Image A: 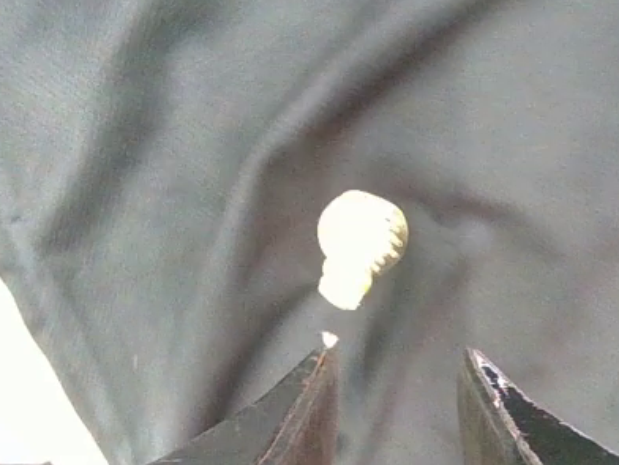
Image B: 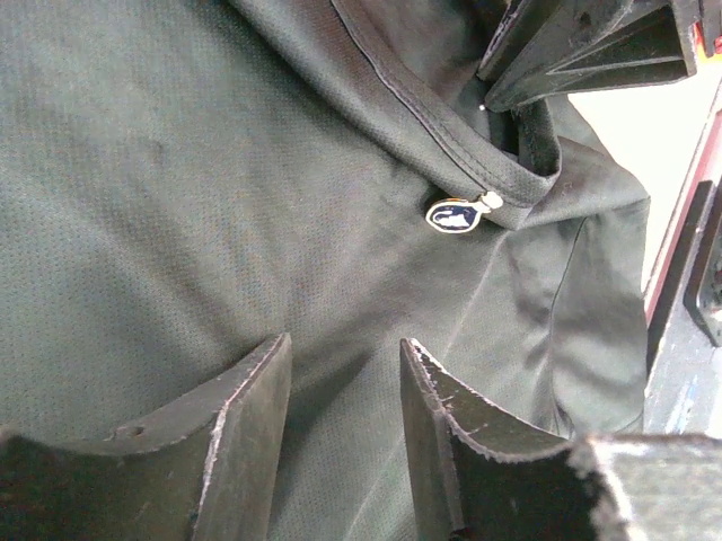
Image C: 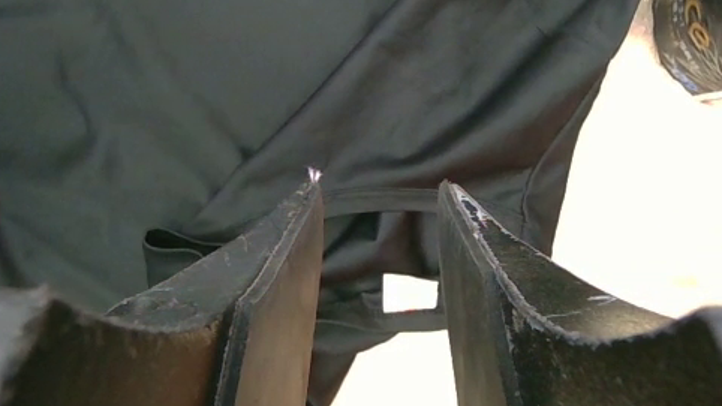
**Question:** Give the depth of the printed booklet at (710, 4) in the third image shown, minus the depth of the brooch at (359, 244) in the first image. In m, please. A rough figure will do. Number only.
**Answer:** 0.10

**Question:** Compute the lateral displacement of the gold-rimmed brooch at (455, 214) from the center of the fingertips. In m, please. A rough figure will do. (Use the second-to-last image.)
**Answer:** right by 0.04

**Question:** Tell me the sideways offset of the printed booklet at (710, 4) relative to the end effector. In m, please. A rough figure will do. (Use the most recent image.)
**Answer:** right by 0.16

